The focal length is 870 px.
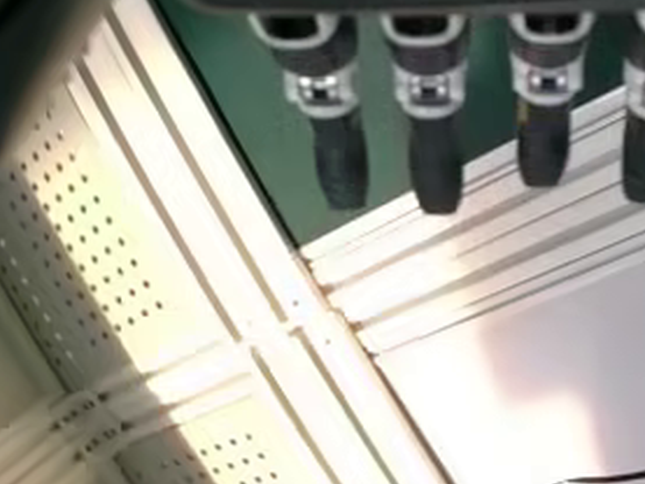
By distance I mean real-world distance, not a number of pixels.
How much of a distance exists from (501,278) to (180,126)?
309mm

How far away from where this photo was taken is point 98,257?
882 millimetres

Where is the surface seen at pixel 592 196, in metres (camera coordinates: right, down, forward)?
(0.195, -0.033, 0.614)

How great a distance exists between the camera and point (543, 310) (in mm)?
668

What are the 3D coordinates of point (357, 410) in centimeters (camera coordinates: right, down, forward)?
(2.9, 15.2, 78.3)

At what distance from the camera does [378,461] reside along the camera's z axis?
31.15 inches

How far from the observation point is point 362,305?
0.752 meters

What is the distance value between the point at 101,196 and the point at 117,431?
0.276 metres

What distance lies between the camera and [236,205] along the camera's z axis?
0.766 m

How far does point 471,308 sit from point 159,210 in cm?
30.3

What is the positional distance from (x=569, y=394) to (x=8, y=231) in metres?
0.619

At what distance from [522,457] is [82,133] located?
50.8 cm

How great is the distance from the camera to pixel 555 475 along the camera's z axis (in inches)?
28.22

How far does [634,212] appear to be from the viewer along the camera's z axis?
60.2 cm

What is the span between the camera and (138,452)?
96.3 cm

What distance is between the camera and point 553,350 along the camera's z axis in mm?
676

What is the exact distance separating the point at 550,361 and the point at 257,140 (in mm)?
306

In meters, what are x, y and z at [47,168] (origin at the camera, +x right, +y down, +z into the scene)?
(-0.280, -0.074, 0.878)
